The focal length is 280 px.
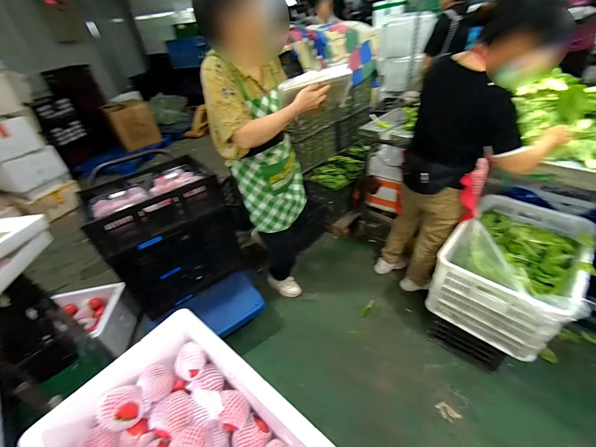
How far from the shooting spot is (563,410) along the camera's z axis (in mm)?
1100

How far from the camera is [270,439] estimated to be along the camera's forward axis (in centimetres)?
63.0

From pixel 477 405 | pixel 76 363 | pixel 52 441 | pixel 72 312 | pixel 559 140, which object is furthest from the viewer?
pixel 72 312

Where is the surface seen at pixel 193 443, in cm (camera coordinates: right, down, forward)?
(-22.6, 47.5, 59.5)

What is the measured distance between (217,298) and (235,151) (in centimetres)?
81.5

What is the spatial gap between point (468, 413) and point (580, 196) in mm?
1263

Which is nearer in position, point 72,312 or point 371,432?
point 371,432

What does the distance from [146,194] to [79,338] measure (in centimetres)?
70.6

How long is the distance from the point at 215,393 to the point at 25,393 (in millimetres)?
635

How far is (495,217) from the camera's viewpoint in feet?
4.48

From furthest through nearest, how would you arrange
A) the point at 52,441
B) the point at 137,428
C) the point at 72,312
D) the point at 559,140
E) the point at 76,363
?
the point at 72,312
the point at 559,140
the point at 76,363
the point at 137,428
the point at 52,441

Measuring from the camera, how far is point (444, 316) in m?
1.23

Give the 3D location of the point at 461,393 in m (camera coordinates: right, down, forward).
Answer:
(0.736, 0.761, 1.237)

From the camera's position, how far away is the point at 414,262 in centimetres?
150.4

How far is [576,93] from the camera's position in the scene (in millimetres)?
1206

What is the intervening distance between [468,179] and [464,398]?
0.93 meters

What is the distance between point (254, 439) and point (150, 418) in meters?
0.24

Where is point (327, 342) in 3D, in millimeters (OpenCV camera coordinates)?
(168, 678, 1563)

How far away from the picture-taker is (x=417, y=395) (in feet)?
4.05

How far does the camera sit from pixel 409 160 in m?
1.26

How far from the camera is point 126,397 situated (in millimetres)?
587

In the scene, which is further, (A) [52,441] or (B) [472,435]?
(B) [472,435]

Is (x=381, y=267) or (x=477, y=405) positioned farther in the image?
(x=381, y=267)
